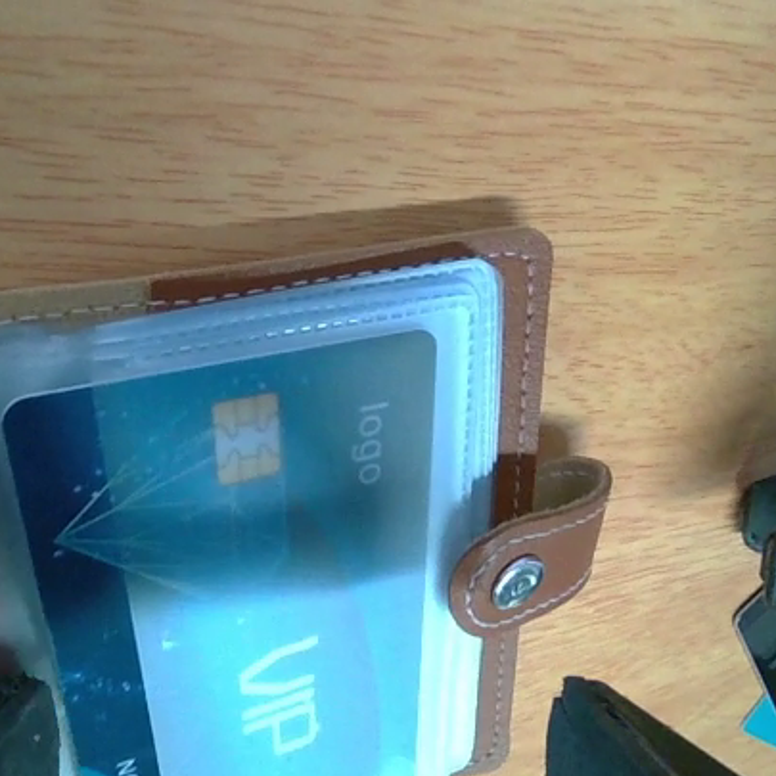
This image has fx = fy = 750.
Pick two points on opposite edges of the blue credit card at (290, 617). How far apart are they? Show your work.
True span ≈ 5.3 cm
Opposite edges: (57, 657), (422, 595)
Apparent span = √((422 - 57)² + (657 - 595)²) = 370 px
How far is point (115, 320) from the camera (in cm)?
8.2
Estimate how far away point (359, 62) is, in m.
0.092
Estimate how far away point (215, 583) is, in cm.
9.7
